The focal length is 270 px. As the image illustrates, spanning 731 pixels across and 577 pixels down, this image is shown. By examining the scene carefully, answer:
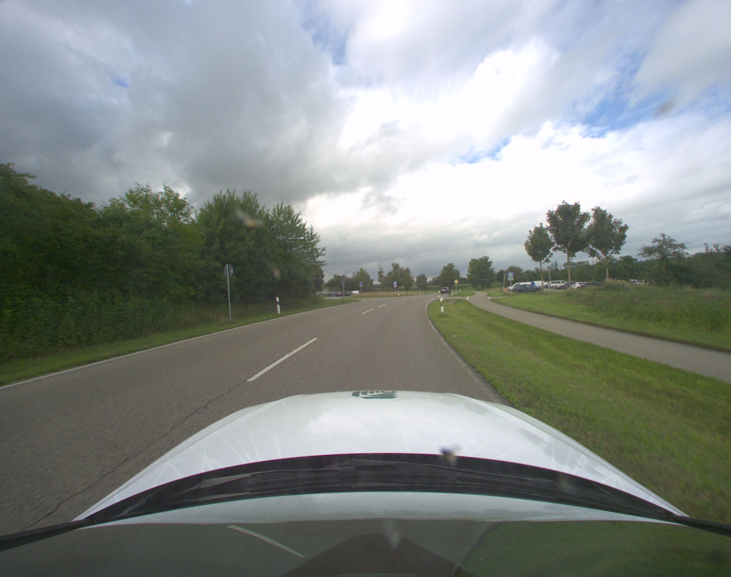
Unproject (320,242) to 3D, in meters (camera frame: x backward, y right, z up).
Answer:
(-25.52, -4.70, 4.11)

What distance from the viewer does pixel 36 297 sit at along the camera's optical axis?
8156mm

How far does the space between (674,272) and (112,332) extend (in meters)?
42.4

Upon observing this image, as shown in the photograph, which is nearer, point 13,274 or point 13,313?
point 13,313

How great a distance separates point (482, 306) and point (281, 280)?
15.9m

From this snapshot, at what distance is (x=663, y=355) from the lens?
6.10 m

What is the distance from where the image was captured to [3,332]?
641 cm

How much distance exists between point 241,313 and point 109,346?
8101 millimetres

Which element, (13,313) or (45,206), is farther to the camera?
(45,206)

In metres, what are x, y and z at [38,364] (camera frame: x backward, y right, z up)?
(-6.02, -7.31, -1.70)

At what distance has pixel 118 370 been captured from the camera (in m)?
5.21

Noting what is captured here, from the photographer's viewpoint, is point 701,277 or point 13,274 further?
point 701,277

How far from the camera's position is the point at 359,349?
22.4 ft

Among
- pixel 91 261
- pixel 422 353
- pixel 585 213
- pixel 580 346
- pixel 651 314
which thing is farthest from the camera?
pixel 585 213

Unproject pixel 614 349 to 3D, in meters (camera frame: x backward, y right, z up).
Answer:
(-6.52, 5.82, -1.48)

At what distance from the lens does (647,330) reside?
874cm

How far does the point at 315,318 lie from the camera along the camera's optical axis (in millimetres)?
14062

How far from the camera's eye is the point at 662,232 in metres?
27.0

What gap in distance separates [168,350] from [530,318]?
47.7 feet

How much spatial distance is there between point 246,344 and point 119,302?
6.48 m

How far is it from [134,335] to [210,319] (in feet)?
12.8

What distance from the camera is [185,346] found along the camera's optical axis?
23.9ft

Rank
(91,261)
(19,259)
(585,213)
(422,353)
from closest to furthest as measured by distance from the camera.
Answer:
(422,353) < (19,259) < (91,261) < (585,213)
